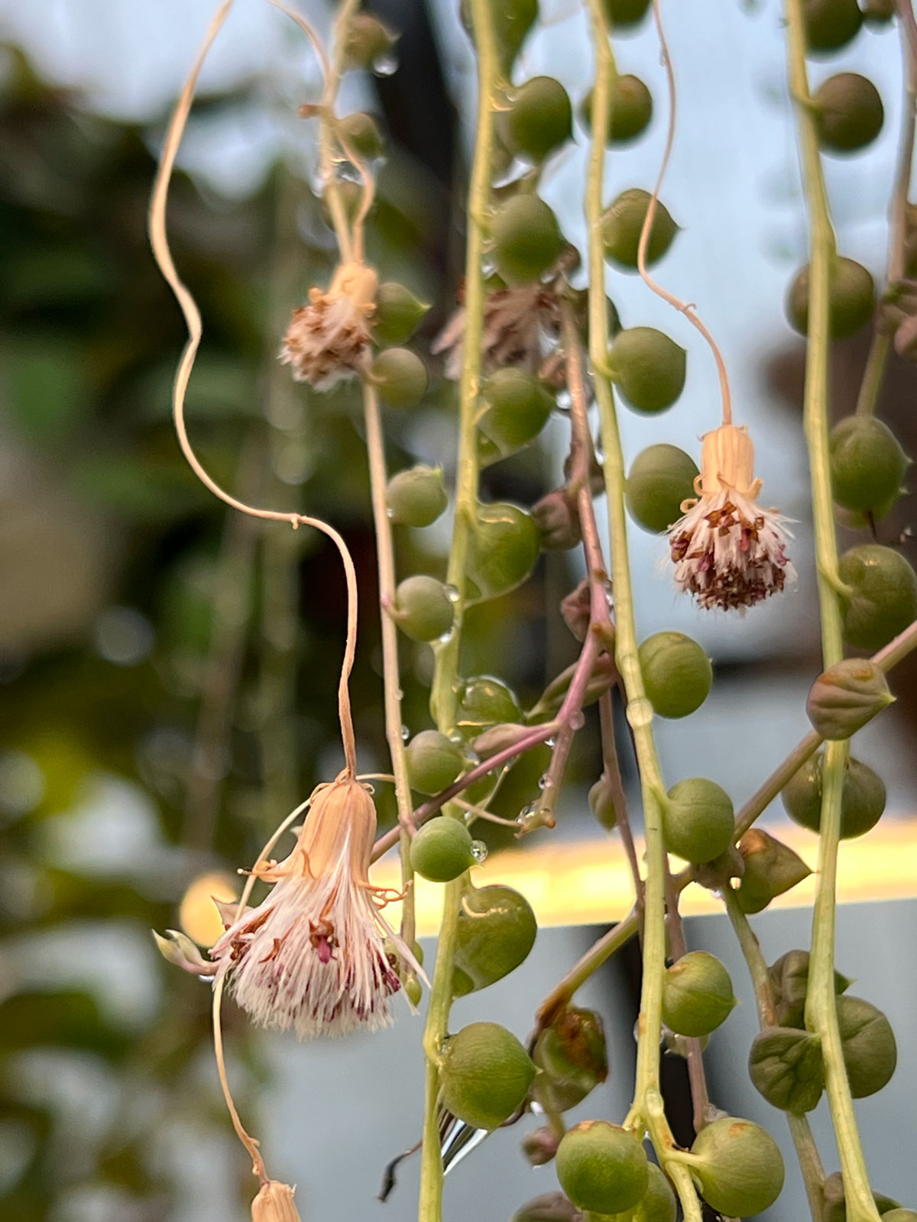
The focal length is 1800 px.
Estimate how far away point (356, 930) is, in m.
0.125
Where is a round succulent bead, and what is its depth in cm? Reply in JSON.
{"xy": [484, 1074], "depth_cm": 12.3}
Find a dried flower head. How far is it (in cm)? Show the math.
Pixel: (318, 928)
Edges: (299, 1038), (348, 776)
Apparent size = √((348 - 299)² + (1038 - 776)²) = 267 px
Actual size ≈ 1.9 cm
Distance = focal length × actual size / apparent size = 1800 × 1.9 / 267 = 12.8 cm
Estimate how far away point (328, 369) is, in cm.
16.3
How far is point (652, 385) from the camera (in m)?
0.147
